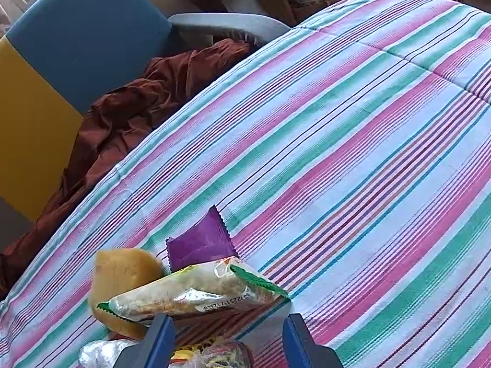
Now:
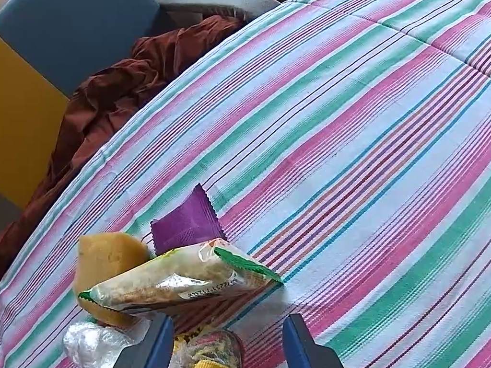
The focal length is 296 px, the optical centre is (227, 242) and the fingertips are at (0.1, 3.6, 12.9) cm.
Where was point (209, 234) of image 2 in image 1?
[223, 252]
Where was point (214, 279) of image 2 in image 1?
[228, 293]
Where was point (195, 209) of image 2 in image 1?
[210, 228]
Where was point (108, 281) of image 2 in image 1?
[126, 294]
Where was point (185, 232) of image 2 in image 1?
[200, 250]
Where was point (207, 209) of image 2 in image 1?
[221, 229]
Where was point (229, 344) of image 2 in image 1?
[240, 354]
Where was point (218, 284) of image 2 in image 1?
[232, 298]
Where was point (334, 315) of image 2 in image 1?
[337, 328]
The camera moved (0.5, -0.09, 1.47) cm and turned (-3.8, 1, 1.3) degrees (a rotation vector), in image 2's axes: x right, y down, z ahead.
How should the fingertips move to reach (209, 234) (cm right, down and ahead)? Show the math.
Match in image 1: (223, 252)
Lens distortion: small
Without the rotation = (223, 252) rotated by (3.8, -1, -1.3) degrees = (218, 233)
Shift in x = 218 - 209 = 9 px, too small to triangulate
Depth by eye ≈ 18.4 cm
Right of the camera = (x - centre x) * depth / focal length = (209 - 227) * 18.4 / 296 = -1.1 cm
Down from the camera = (y - centre y) * depth / focal length = (234 - 242) * 18.4 / 296 = -0.5 cm
From the fingertips = (right, down, depth) - fingertips = (-1.1, -0.5, 18.4) - (0.1, 3.6, 12.9) = (-1.2, -4.1, 5.5) cm
Between the fingers? no
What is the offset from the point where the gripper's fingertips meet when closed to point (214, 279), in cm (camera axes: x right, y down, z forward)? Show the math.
Match in image 1: (228, 293)
Lens distortion: small
Without the rotation = (228, 293) rotated by (3.8, -1, -1.3) degrees = (224, 273)
Shift in x = 224 - 214 = 10 px
Pixels from centre = 224 - 227 = -3 px
Depth = (focal length * move right - pixels from centre * move ahead) / shift = (296 * 0.5 - (-3) * 1.47) / 10 = (148 - (-4.41)) / 10 = 152.41 / 10 = 15.2 cm
Right of the camera = (x - centre x) * depth / focal length = (214 - 227) * 15.2 / 296 = -0.7 cm
Down from the camera = (y - centre y) * depth / focal length = (279 - 242) * 15.2 / 296 = 1.9 cm
From the fingertips = (right, down, depth) - fingertips = (-0.7, 1.9, 15.2) - (0.1, 3.6, 12.9) = (-0.8, -1.7, 2.3) cm
Between the fingers? no
